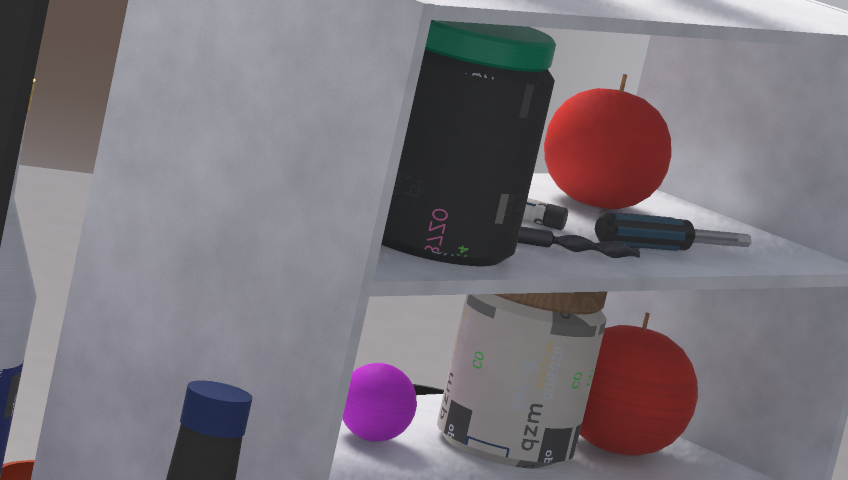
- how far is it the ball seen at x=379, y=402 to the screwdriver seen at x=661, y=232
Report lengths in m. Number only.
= 0.18
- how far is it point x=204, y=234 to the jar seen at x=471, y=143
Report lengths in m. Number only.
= 0.14
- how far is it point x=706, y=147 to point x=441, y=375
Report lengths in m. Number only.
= 3.79
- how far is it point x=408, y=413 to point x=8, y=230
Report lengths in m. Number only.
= 0.24
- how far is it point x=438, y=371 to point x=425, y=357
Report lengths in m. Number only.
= 0.08
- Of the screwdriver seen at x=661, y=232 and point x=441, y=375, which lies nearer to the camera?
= screwdriver seen at x=661, y=232
